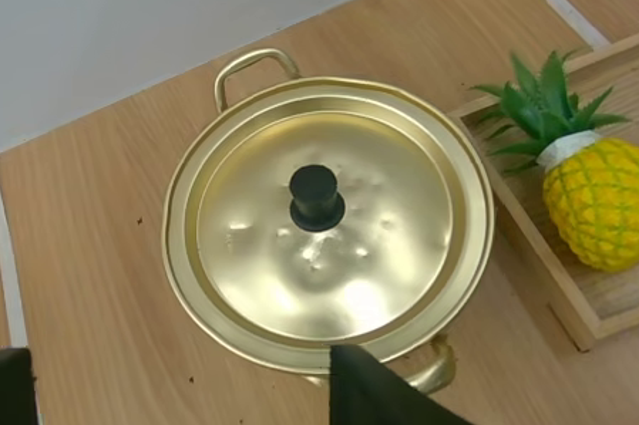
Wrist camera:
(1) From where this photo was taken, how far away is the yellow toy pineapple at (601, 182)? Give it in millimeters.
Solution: approx. 273 millimeters
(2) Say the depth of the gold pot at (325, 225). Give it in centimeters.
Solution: approx. 27.8 centimeters
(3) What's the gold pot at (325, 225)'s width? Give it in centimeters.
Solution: approx. 16.9 centimeters
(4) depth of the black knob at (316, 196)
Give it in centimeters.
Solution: approx. 26.2 centimeters
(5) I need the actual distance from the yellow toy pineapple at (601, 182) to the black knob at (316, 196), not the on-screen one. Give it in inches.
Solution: approx. 5.7 inches
